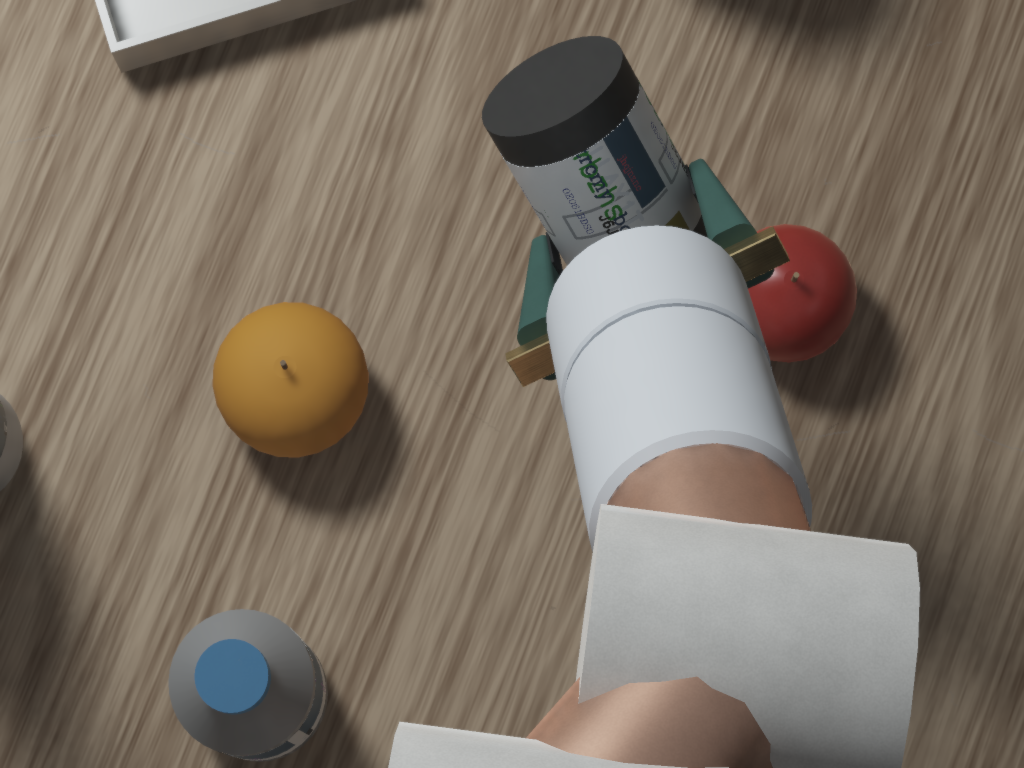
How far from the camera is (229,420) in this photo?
3.863 feet

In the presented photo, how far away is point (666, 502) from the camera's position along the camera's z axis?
2.701 ft

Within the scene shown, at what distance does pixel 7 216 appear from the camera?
1238mm

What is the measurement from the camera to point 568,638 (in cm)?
120.4

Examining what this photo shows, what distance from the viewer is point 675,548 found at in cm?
77.7

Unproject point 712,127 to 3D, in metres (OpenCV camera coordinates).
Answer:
(0.095, -0.121, 1.246)

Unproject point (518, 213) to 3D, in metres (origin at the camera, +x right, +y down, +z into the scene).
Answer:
(0.003, -0.080, 1.238)

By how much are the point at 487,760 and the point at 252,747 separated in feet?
1.27

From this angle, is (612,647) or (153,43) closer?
(612,647)

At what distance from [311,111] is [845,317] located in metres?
0.27

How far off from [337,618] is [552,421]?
134mm

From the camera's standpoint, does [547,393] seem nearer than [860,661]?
No

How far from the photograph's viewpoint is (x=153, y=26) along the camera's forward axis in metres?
1.25

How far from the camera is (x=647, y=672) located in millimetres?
759

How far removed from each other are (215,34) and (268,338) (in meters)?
0.17

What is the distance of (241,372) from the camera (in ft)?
3.82

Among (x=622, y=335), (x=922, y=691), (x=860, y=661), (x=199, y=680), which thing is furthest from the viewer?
(x=922, y=691)

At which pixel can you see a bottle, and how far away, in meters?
(588, 146), 0.980 meters
